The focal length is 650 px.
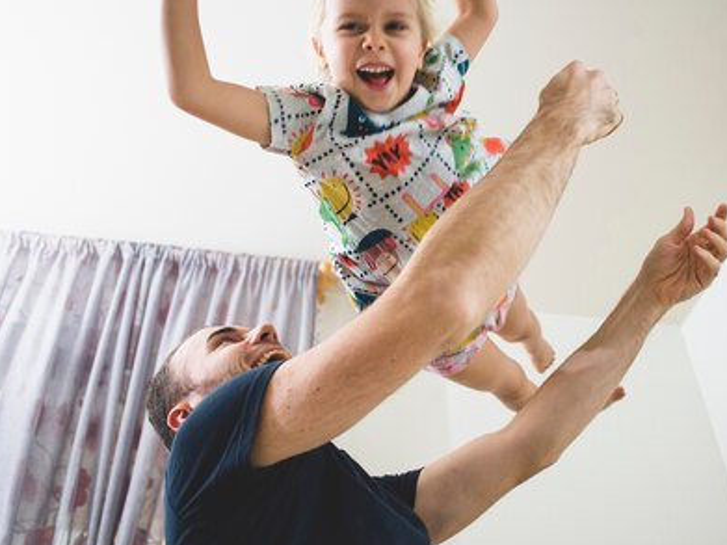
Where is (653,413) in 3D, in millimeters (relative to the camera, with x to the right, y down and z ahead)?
(1025, 499, 2220)

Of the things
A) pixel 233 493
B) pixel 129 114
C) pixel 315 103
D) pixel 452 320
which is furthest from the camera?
pixel 129 114

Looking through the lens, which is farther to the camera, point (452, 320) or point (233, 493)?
point (233, 493)

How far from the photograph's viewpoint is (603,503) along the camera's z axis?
202 centimetres

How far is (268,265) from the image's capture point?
91.4 inches

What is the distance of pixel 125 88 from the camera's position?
71.9 inches

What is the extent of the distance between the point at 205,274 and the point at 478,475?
146 centimetres

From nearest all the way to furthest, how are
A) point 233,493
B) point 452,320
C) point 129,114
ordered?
point 452,320, point 233,493, point 129,114

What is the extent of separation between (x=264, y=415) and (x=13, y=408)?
60.5 inches

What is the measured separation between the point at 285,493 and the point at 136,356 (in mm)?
1311

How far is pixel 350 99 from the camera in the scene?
1.12 m

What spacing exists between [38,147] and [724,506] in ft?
7.89

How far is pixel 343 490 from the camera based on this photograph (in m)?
0.92

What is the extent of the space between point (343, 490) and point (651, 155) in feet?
4.78

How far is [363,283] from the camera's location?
128 cm

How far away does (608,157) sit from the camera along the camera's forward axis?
1879 mm

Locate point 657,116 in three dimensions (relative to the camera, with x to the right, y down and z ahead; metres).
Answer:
(0.83, -0.44, 1.77)

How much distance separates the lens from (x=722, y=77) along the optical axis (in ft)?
5.47

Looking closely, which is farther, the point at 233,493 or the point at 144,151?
the point at 144,151

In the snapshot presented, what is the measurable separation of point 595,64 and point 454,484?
1.20m

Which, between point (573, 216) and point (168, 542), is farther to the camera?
point (573, 216)

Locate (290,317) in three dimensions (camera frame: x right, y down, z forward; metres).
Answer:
(-0.23, 0.15, 2.20)

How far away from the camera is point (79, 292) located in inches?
87.5
